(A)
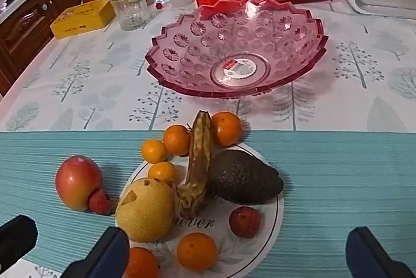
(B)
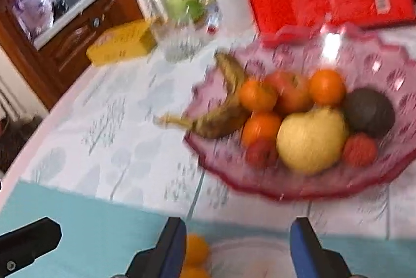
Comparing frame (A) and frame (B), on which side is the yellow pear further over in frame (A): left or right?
left
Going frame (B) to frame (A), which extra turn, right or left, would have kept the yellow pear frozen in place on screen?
left
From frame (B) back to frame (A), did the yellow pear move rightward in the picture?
no
